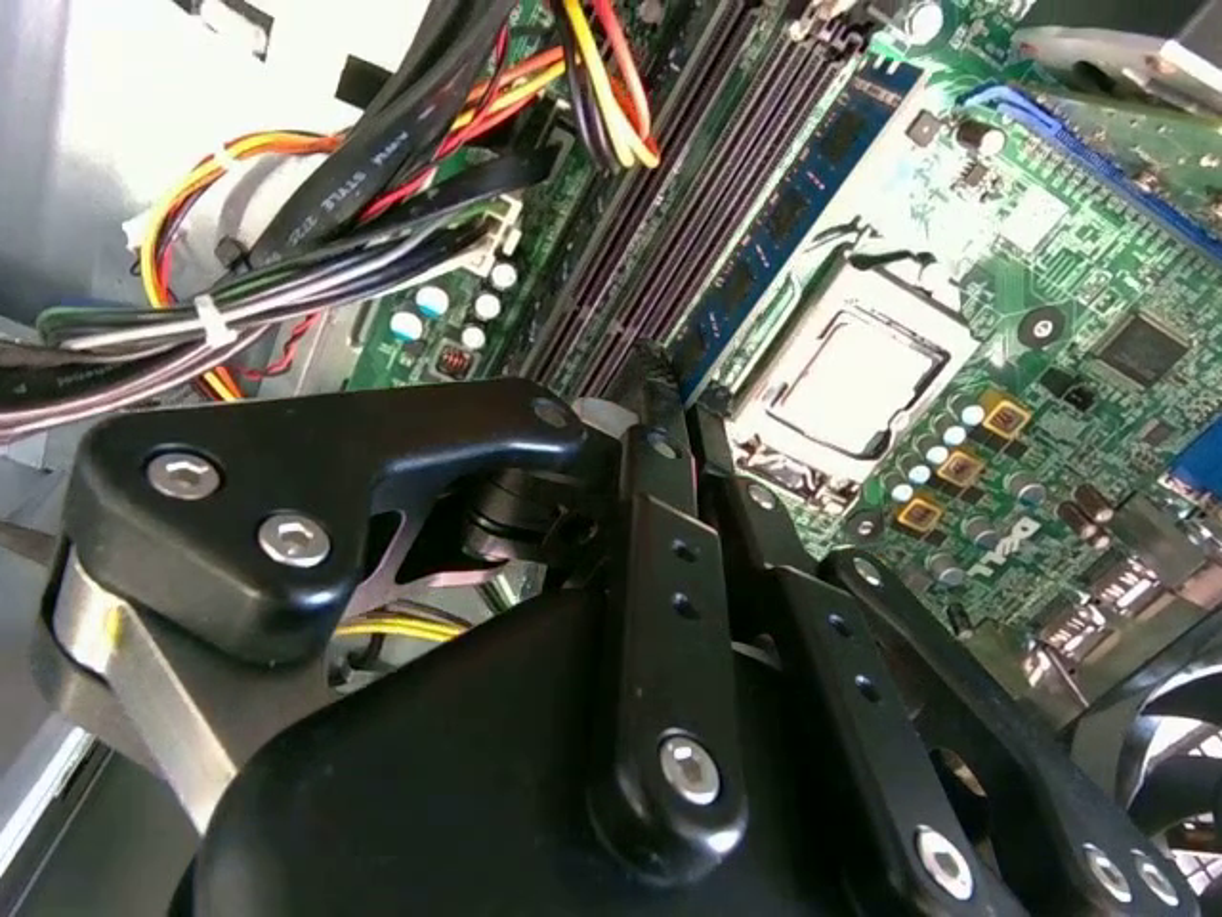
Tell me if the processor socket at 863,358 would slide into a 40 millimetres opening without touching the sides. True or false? False.
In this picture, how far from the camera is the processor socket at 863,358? It's about 0.196 metres away.
